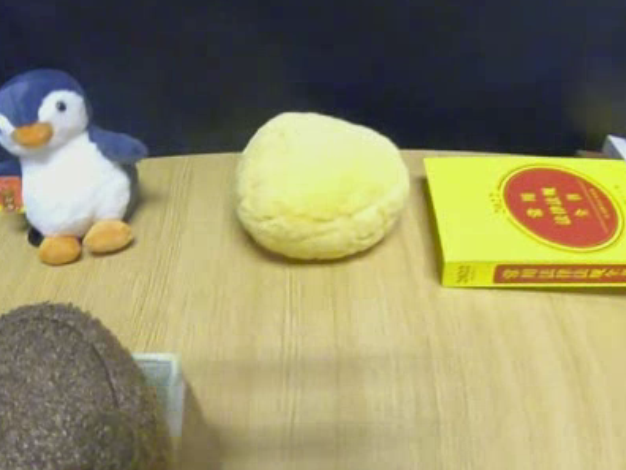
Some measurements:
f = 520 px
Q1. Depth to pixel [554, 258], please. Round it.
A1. around 0.46 m

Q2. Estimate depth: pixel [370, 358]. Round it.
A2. around 0.44 m

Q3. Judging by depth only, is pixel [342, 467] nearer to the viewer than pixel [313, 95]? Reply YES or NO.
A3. YES

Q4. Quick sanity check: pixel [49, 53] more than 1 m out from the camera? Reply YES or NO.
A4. NO

